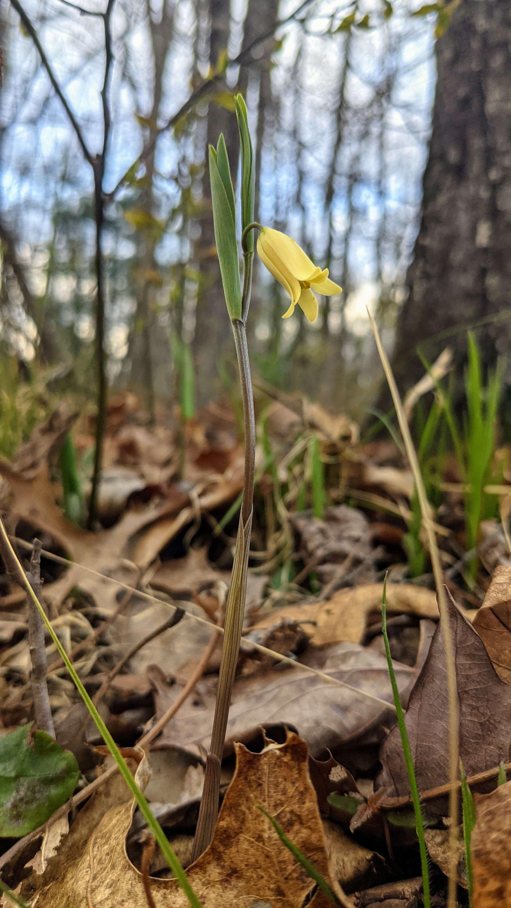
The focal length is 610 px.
Need the farther of the dry brown leaf at (291, 702) and the plant stem at (233, 594) from the camera. Return JSON.

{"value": "dry brown leaf"}

How much is the distance from the fallen twig at (37, 650) to the dry brown leaf at (291, 702) in cm? Return JSON.

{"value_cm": 7.0}

The small green plant at (474, 440) closer than 13 centimeters to the lens? Return JSON.

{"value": false}

From the camera's point of view, which is nearer: the curved flower stalk or the fallen twig at (37, 650)? Return JSON.

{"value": "curved flower stalk"}

